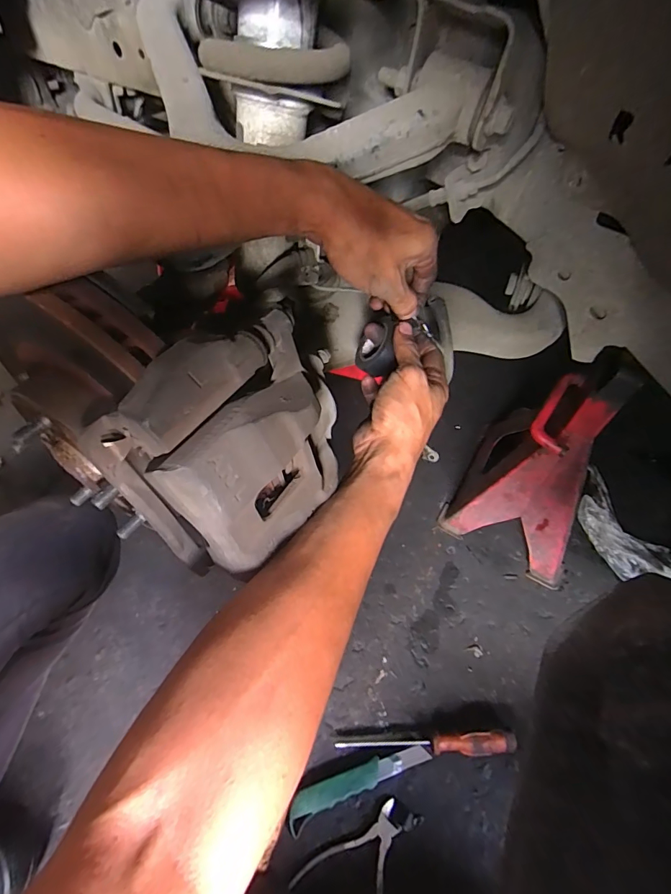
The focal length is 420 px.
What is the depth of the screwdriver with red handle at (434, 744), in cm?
53.9
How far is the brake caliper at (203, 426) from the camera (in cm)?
28.6
